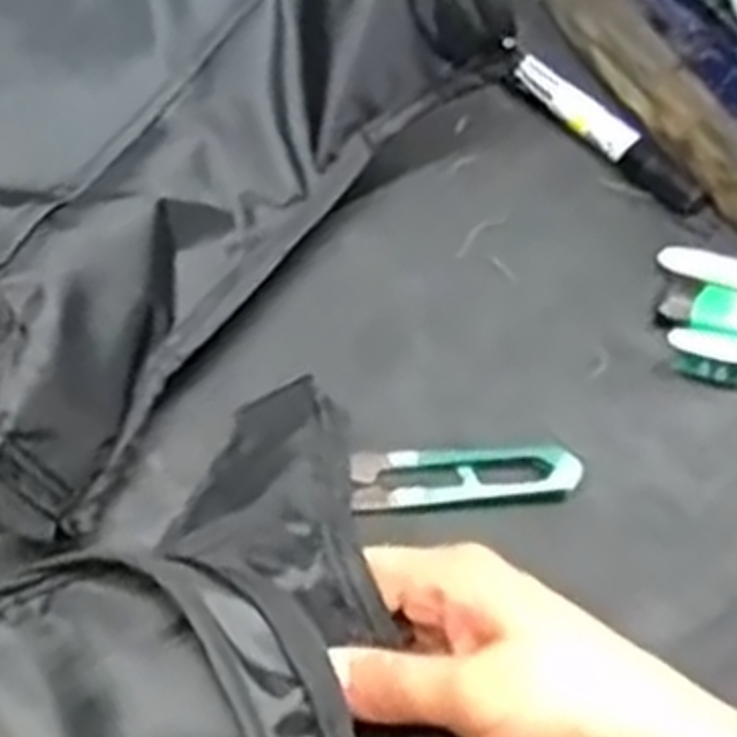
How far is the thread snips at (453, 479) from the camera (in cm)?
49.4
